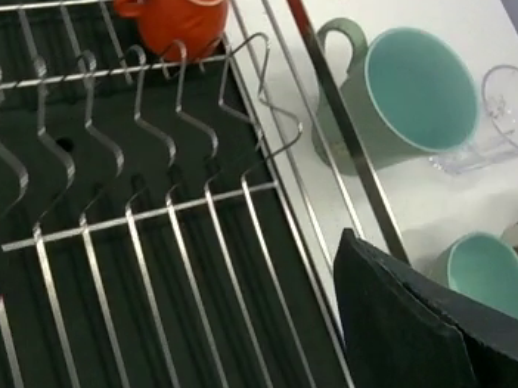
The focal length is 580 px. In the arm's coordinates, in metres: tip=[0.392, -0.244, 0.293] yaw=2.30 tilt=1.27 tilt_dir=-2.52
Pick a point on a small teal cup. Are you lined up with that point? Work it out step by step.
Small teal cup: pixel (489, 270)
Where the gripper would land if lowered straight down: (52, 366)
Offset right in the image: about 0.363 m
Offset up in the image: about 0.088 m
Image right, in the arm's axes = (cos(yaw), sin(yaw)) = (cos(2.30), sin(2.30)) = (-0.666, 0.746)
Image up, in the arm's axes = (-sin(yaw), cos(yaw)) = (-0.746, -0.666)
Move = offset right * image right + offset up * image up = 0.363 * (-0.666, 0.746) + 0.088 * (-0.746, -0.666) = (-0.307, 0.212) m
New position = tip + move = (0.392, -0.244) + (-0.307, 0.212) = (0.085, -0.032) m
Length of the move = sqrt((-0.307)^2 + 0.212^2) = 0.373 m
Lined up (within 0.02 m)? 0.373 >= 0.02, so no
